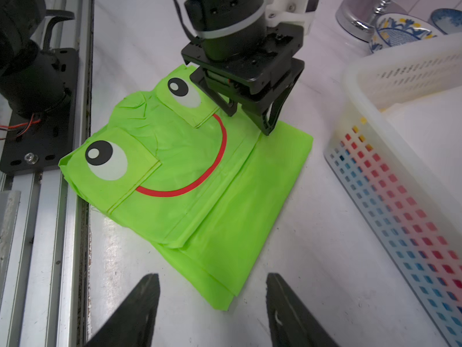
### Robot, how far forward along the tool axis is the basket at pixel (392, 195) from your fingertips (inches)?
3.6

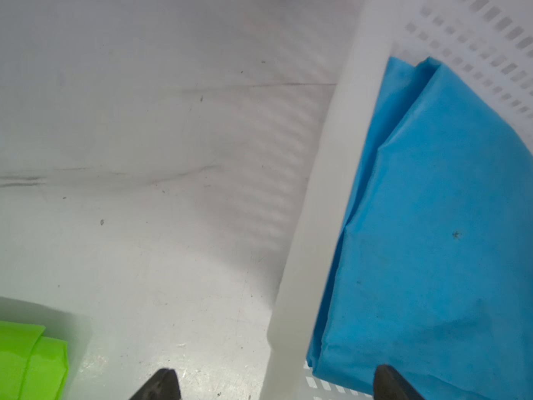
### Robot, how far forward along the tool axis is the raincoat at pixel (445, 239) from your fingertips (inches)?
4.4

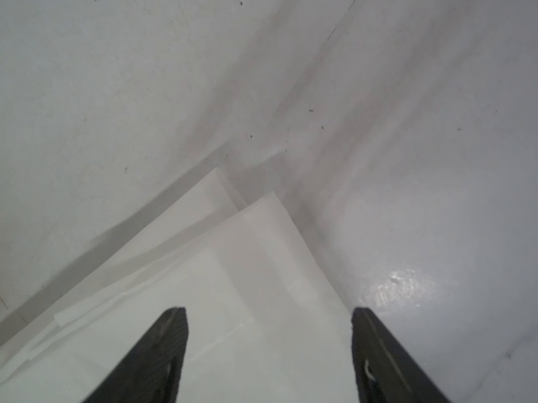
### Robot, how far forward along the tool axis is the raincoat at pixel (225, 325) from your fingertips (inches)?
1.6

